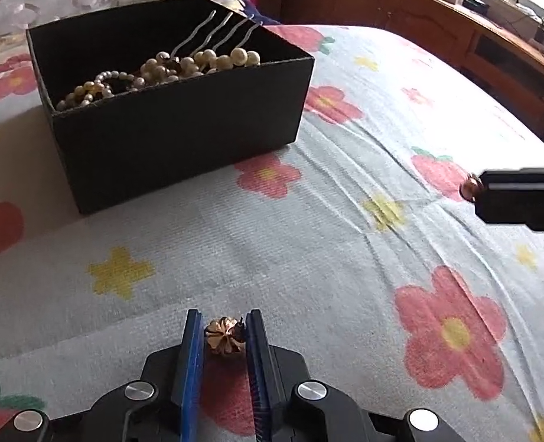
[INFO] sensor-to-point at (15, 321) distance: 112 millimetres
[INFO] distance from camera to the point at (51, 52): 182 millimetres
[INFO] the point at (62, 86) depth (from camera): 199 millimetres
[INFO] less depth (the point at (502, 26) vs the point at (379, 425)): the point at (379, 425)
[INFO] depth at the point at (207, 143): 169 millimetres
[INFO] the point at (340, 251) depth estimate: 165 millimetres
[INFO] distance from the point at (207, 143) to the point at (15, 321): 118 millimetres
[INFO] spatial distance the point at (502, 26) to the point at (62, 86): 1664 millimetres
